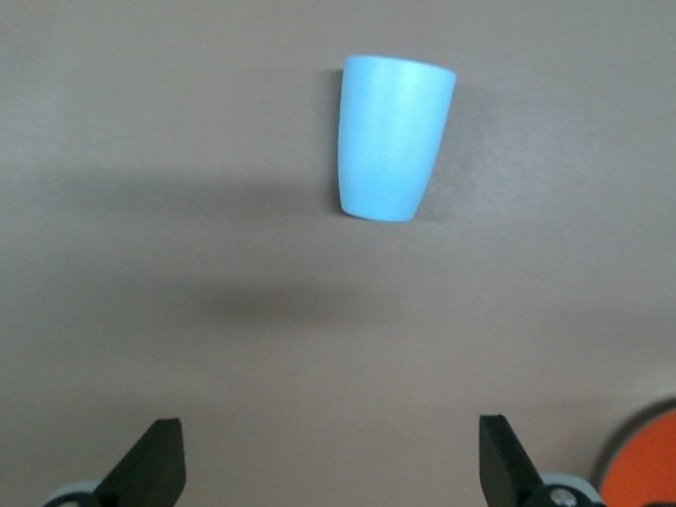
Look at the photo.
- distance from camera to the point at (668, 153): 37 cm
- the point at (208, 473) depth (from camera): 43 cm
- range the point at (605, 485) to the point at (400, 132): 33 cm
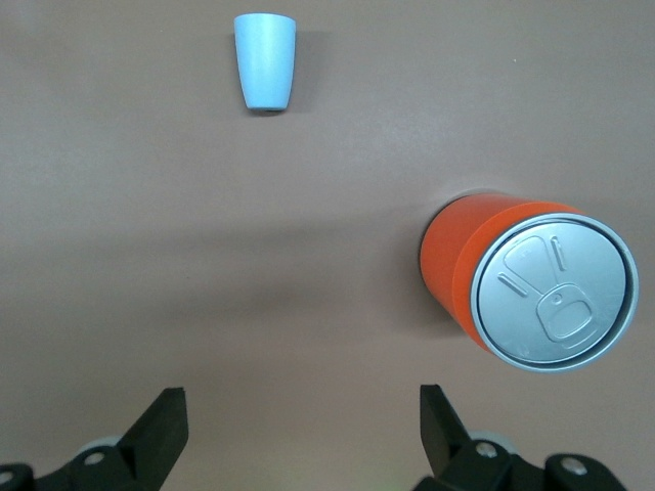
- distance from camera to the point at (431, 94): 55 cm
- the point at (85, 248) depth (from camera): 60 cm
- range the point at (603, 404) to the point at (247, 69): 73 cm
